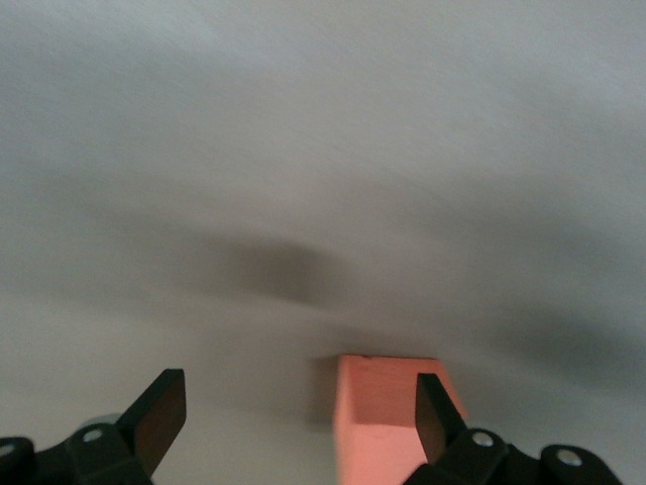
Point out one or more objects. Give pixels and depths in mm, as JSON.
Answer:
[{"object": "orange block", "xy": [389, 418], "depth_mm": 192}]

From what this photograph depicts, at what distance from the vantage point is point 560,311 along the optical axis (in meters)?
0.234

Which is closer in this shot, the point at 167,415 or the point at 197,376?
the point at 167,415

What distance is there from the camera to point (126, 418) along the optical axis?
0.116 m

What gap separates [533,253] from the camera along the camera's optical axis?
22.2 cm

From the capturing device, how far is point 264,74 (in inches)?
7.48

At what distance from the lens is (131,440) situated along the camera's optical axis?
11.2 centimetres

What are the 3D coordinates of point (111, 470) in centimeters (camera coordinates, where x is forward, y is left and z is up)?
(8.6, 4.7, -4.9)

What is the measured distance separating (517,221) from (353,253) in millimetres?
92

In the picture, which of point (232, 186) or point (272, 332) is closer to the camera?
point (232, 186)

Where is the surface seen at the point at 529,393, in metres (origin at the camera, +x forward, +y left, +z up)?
(0.253, -0.133, -0.096)

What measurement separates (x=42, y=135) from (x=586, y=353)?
0.336 m

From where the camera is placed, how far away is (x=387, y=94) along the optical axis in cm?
19.4

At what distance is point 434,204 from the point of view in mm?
212

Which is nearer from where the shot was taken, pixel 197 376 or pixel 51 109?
pixel 51 109

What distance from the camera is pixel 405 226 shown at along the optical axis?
216mm

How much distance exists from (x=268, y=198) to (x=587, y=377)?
23.1 cm
